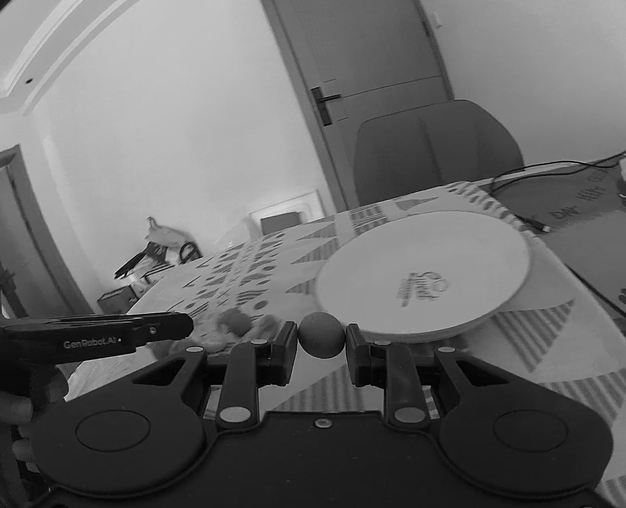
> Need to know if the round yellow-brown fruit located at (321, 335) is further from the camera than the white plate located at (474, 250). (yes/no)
No
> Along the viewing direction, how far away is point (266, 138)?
Roughly 165.5 cm
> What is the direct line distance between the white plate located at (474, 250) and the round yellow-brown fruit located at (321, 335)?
Roughly 22.4 cm
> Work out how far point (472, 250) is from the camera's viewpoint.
Roughly 27.7 cm
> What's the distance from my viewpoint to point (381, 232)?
Roughly 34.7 cm
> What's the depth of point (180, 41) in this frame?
Roughly 139.6 cm
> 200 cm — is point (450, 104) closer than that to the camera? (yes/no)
Yes
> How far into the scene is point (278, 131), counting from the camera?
Roughly 163.2 cm
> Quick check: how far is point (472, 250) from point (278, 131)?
Roughly 157.5 cm
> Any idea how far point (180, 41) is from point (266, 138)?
Roughly 92.7 cm
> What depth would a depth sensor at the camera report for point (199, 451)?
Roughly 4.3 cm
